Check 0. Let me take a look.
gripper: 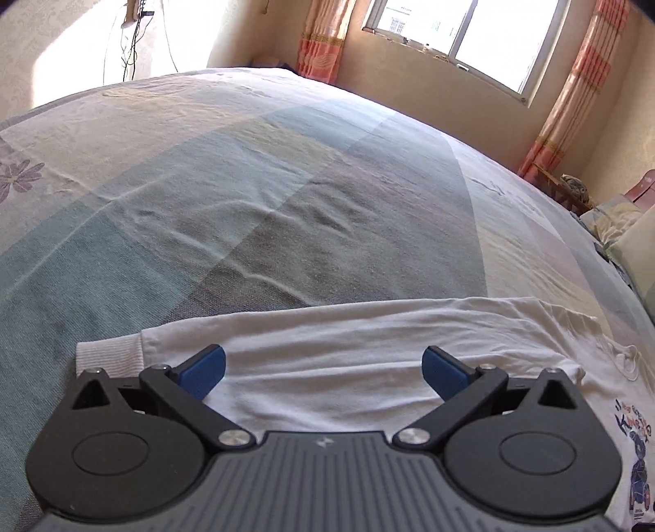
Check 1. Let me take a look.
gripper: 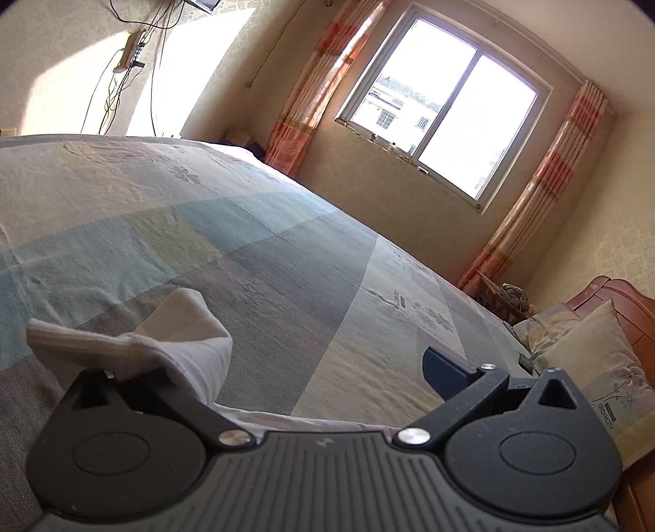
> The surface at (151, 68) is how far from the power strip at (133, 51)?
approximately 202 mm
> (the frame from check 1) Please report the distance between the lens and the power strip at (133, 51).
approximately 942 mm
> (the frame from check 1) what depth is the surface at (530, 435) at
approximately 51 mm
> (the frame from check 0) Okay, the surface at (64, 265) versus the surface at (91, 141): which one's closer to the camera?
the surface at (64, 265)
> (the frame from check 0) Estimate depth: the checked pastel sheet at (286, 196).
approximately 314 mm
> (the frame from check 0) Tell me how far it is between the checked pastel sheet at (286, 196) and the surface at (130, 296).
approximately 193 mm
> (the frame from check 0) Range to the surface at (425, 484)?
approximately 47 mm
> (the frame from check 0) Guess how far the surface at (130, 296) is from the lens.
approximately 173 mm
